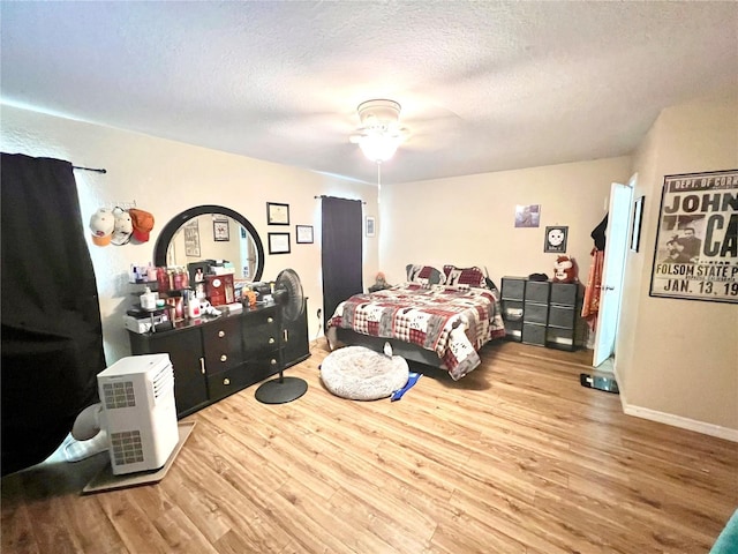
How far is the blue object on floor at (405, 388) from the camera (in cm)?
288.4
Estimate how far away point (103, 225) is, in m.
2.212
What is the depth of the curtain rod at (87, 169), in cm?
220.5
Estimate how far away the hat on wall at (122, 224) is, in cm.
232.2
